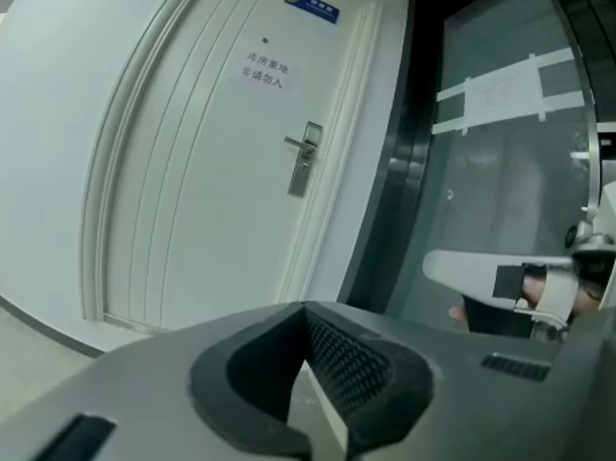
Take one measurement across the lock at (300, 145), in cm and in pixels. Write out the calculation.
Physical span: about 31.1 cm
Edge pixels: (288, 187), (308, 122)
Apparent span = sqrt((308 - 288)^2 + (187 - 122)^2) = 68 px
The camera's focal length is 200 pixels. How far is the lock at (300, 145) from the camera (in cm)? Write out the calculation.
Depth = focal length * physical span / apparent span = 200 * 31.1 / 68 = 91.5 cm
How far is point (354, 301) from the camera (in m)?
0.912
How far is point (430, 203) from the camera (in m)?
0.793
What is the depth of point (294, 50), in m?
0.816
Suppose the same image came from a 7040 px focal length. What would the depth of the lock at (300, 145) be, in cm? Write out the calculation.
Depth = focal length * physical span / apparent span = 7040 * 31.1 / 68 = 3219.8 cm
